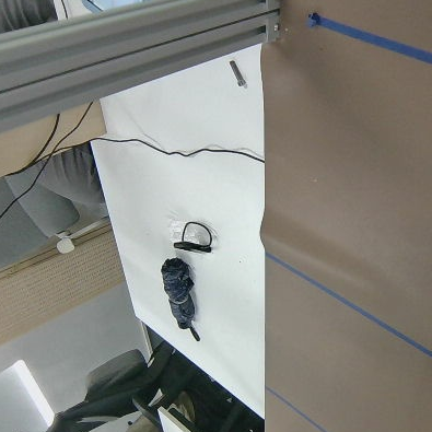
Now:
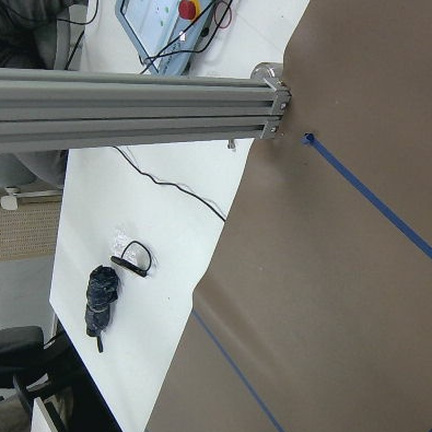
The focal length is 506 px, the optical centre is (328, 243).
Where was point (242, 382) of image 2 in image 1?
[337, 300]
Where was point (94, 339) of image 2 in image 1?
[188, 330]
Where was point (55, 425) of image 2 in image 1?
[184, 425]
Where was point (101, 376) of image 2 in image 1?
[207, 362]
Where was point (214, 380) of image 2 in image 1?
[311, 310]
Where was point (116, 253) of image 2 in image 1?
[176, 240]
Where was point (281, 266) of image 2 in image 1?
[334, 167]
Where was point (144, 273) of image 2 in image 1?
[209, 248]
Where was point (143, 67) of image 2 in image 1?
hidden
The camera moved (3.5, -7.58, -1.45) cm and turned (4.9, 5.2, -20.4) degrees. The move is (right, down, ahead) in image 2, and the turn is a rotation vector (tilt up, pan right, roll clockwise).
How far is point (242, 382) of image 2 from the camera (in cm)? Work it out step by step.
Match in image 1: (337, 300)
Lens distortion: small
With the camera's turn undone = (337, 300) rotated by (-4.9, -5.2, 20.4) degrees = (263, 335)
Disparity in y = 335 - 382 = -47 px
Pixels from centre = 335 - 243 = 92 px
Depth = (focal length * move down - pixels from centre * move ahead) / disparity = (506 * (-7.58) - 92 * (-1.45)) / (-47) = (-3835.48 - (-133.4)) / (-47) = -3702.08 / (-47) = 78.8 cm
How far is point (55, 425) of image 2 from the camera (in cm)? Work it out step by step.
Match in image 1: (184, 425)
Lens distortion: small
With the camera's turn undone = (184, 425) rotated by (-4.9, -5.2, 20.4) degrees = (61, 407)
Disparity in y = 407 - 425 = -18 px
Pixels from centre = 407 - 243 = 164 px
Depth = (focal length * move down - pixels from centre * move ahead) / disparity = (506 * (-7.58) - 164 * (-1.45)) / (-18) = (-3835.48 - (-237.8)) / (-18) = -3597.68 / (-18) = 199.9 cm
